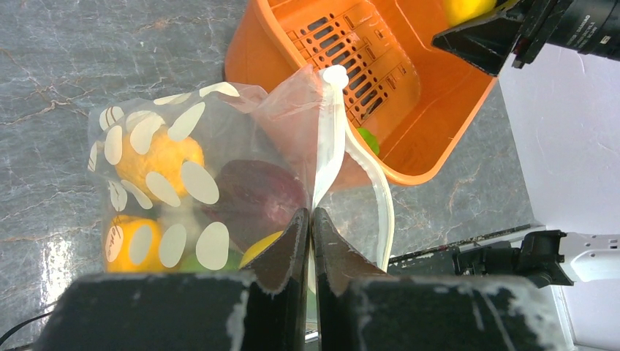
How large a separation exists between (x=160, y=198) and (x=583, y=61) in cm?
91.8

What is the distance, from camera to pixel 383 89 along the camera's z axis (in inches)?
21.43

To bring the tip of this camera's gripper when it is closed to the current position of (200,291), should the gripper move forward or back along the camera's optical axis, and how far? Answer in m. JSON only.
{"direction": "back", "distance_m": 0.117}

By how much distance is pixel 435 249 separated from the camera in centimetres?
56.8

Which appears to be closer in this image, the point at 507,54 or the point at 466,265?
the point at 507,54

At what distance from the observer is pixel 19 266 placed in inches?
10.60

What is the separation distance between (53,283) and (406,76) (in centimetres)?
57.5

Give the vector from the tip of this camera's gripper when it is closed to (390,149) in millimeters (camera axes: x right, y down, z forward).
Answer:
(119, -60, 337)

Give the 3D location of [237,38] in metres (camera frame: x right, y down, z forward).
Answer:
(-0.082, -0.147, 0.335)

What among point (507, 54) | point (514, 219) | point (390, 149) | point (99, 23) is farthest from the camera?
point (514, 219)

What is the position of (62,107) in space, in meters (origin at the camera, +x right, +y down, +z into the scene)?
(-0.250, -0.068, 0.309)

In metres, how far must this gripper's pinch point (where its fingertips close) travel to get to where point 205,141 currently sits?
0.12

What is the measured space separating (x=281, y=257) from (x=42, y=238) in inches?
12.05

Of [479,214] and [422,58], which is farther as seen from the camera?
[479,214]

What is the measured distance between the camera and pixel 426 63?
0.57 m

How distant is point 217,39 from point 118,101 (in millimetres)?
153

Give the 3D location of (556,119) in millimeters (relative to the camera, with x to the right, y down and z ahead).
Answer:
(589, -139, 762)

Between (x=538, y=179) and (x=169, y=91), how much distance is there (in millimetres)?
863

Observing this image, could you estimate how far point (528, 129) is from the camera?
0.81 m

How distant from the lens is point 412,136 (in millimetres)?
472

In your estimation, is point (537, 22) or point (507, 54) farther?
point (507, 54)

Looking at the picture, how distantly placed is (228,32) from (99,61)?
0.16m

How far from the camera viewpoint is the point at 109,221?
0.981ft

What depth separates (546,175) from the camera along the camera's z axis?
784 mm

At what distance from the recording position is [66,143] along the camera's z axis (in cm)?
30.5

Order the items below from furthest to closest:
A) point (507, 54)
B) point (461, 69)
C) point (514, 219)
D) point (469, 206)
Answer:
point (514, 219) → point (469, 206) → point (461, 69) → point (507, 54)

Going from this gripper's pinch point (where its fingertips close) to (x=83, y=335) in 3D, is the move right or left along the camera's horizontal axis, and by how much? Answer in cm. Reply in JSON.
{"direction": "left", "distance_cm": 2.0}
